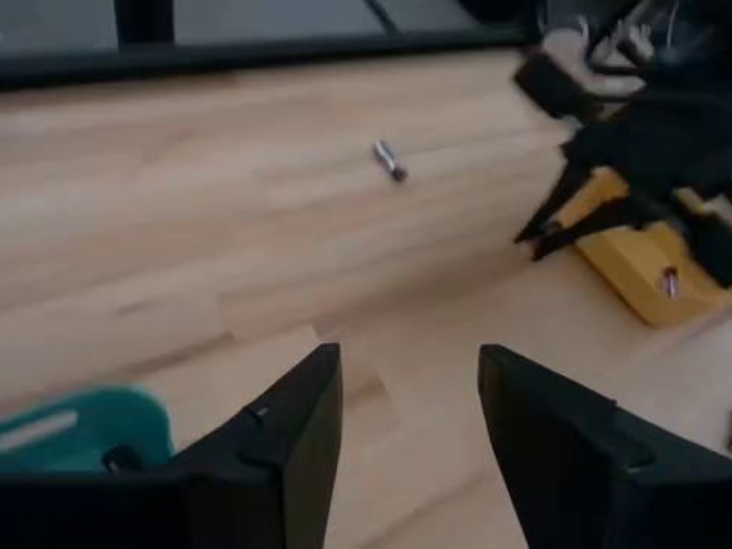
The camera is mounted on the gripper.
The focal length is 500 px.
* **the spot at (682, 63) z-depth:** 29 cm
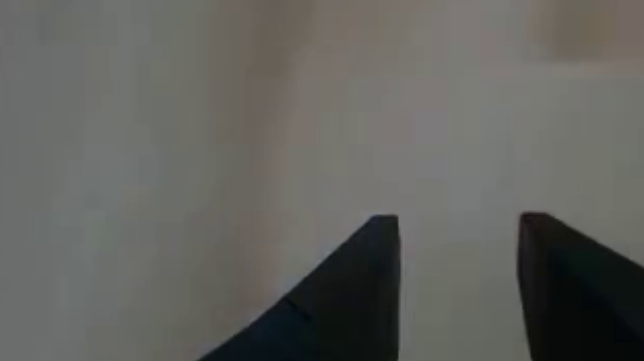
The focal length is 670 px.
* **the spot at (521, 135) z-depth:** 16 cm
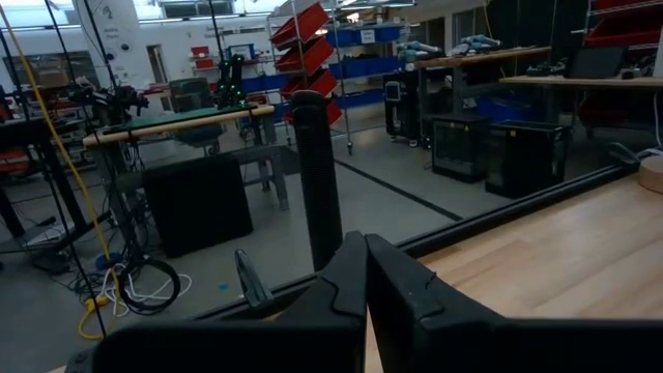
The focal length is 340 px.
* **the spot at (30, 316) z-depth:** 182 cm
